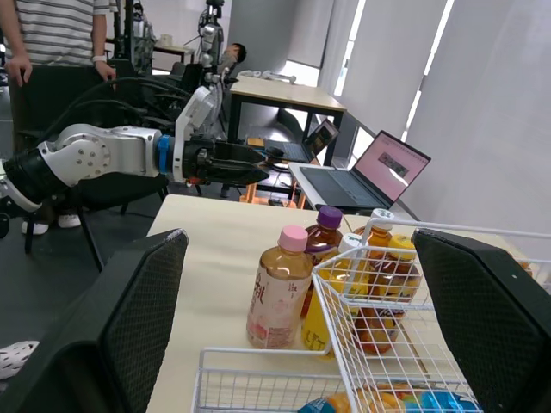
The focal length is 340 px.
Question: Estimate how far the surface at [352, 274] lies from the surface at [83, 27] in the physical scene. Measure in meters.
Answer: 1.612

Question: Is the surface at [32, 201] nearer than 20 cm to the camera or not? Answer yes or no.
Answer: no

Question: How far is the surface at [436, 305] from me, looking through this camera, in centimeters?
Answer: 9.1

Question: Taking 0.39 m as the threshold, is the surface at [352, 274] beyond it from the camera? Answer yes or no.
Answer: no

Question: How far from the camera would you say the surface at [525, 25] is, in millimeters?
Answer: 900

